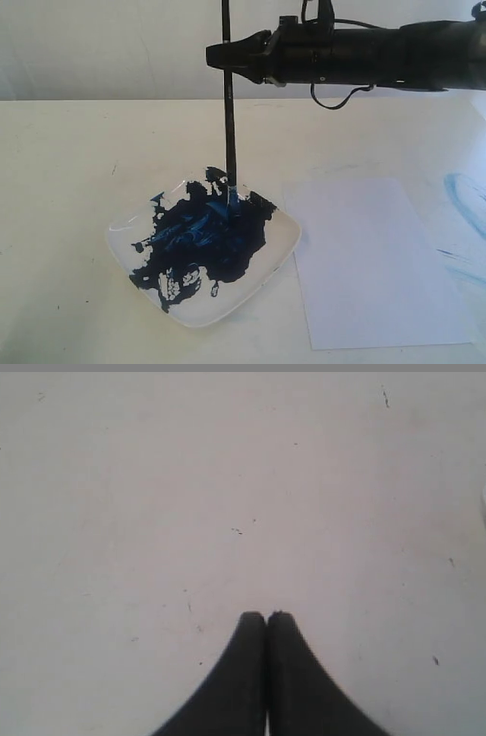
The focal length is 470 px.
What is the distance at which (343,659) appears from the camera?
22.6 cm

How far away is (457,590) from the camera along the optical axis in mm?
238

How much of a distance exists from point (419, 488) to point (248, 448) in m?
0.112

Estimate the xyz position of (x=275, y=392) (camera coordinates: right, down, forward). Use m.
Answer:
(0.024, -0.120, 0.342)

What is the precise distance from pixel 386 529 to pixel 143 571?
13.8 centimetres

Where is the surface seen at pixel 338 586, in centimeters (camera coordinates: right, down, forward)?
(5.0, 1.7, 24.7)

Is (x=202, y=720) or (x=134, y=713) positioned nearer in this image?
(x=202, y=720)

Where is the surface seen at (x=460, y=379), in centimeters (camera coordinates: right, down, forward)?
(15.5, -12.5, 32.6)

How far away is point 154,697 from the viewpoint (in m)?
0.227

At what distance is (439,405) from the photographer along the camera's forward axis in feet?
1.028

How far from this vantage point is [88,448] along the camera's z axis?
12.96 inches

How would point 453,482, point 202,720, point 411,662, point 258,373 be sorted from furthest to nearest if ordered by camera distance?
point 258,373
point 453,482
point 411,662
point 202,720

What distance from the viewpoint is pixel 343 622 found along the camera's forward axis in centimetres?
23.6

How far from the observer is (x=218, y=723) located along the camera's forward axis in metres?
0.072

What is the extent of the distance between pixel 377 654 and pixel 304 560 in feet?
0.203

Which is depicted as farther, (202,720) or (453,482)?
(453,482)

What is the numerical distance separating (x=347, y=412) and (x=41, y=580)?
22.2 cm

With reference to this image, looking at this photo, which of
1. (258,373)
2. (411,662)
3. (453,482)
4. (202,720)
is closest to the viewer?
(202,720)

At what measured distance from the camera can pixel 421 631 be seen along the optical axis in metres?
0.229

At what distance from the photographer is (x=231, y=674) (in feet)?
0.287

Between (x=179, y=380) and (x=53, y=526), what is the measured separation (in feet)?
0.502

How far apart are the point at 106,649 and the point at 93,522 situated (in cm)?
8.5

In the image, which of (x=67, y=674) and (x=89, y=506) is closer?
(x=67, y=674)
